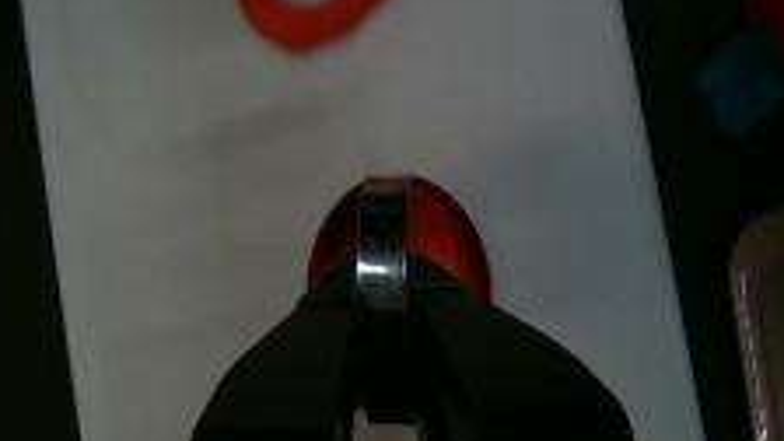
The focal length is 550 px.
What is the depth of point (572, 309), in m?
0.238
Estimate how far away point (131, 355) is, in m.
0.284
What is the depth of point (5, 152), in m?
0.308
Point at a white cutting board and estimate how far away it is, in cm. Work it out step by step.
Position in the image: (194, 166)
Endpoints: (48, 178), (634, 96)
Span in the image = sqrt((634 - 48)**2 + (178 - 96)**2) = 592 px
Physical span ~ 29.6 cm
Distance from the camera = focal length * physical span / span in the image = 550 * 29.6 / 592 = 27.5 cm
